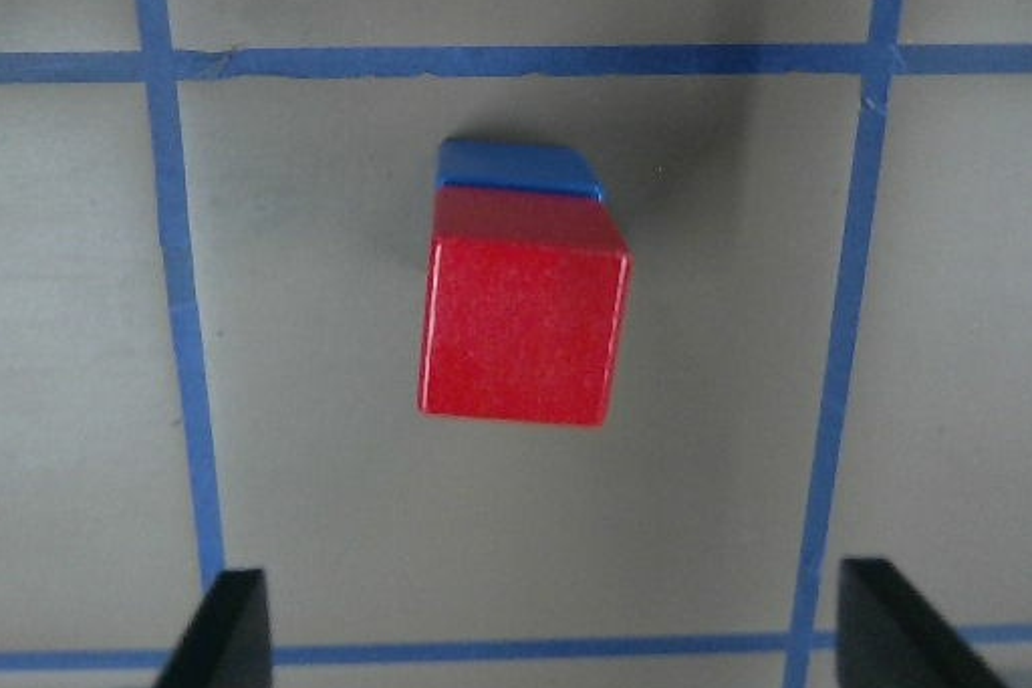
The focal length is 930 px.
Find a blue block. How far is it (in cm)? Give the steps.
Location: (551, 170)
Edge pixels: (439, 163), (592, 174)
Size in the image = √((592 - 439)² + (174 - 163)²) = 153 px
True size ≈ 4.7 cm
Distance = focal length × true size / size in the image = 930 × 4.7 / 153 = 28.6 cm
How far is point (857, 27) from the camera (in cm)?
30.7
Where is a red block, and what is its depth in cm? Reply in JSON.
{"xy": [529, 271], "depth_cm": 22.9}
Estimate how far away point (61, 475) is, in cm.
34.9
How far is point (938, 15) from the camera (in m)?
0.306
